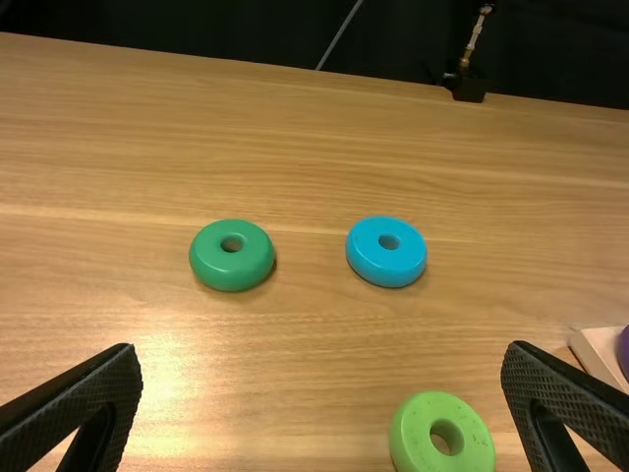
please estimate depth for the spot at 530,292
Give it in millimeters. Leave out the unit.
297

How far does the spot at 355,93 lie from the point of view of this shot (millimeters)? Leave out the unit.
528

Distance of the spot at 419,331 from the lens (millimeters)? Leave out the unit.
256

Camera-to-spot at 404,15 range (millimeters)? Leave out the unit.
582

